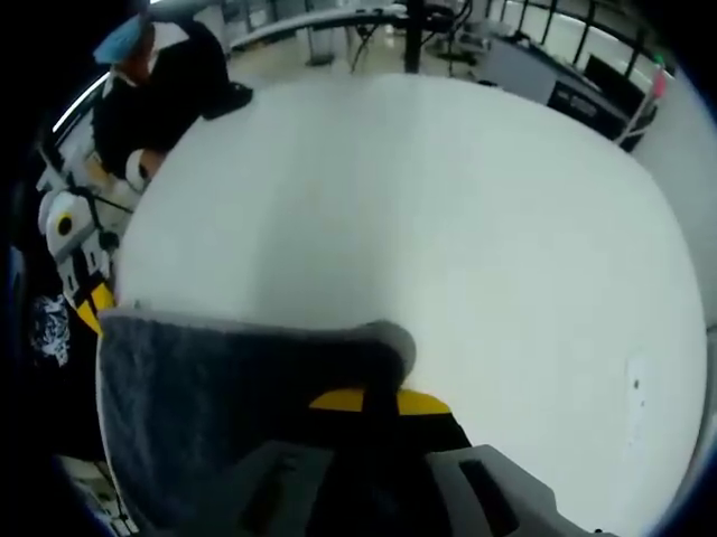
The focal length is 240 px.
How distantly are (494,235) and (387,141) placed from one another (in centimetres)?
13.1

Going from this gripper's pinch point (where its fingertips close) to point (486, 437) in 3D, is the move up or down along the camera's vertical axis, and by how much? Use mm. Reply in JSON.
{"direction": "down", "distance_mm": 38}

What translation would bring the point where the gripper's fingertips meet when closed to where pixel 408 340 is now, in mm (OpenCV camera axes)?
(8, -21, 3)

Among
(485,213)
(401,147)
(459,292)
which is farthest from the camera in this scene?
(401,147)

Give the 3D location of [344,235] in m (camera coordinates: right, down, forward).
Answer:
(-0.020, -0.030, 0.157)

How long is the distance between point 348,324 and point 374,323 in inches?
0.58

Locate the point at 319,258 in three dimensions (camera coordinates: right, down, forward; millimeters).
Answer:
(-35, -13, 151)

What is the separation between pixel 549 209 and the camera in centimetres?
16.9

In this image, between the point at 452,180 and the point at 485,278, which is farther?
the point at 452,180

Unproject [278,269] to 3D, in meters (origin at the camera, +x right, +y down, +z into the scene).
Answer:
(-0.064, -0.007, 0.148)

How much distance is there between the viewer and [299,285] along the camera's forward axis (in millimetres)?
144

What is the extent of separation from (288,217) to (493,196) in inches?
6.49

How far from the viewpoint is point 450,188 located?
174 mm

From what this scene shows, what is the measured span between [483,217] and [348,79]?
307 mm

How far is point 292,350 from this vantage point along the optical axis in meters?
0.12

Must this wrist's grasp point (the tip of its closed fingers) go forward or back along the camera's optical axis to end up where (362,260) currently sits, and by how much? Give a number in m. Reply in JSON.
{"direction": "forward", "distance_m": 0.023}

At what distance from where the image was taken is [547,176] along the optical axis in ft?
0.62

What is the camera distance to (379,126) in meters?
0.21

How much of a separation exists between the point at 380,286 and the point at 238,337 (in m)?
0.10

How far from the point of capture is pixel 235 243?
0.16 meters

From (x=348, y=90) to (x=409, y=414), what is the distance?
14.26 inches

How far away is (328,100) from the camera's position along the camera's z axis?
0.783ft

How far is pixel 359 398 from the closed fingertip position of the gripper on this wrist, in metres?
0.04

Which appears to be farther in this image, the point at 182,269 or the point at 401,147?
the point at 401,147

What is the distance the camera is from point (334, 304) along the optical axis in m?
0.14

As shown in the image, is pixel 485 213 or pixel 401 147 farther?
pixel 401 147

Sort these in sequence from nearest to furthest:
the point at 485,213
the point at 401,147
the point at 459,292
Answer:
the point at 459,292
the point at 485,213
the point at 401,147
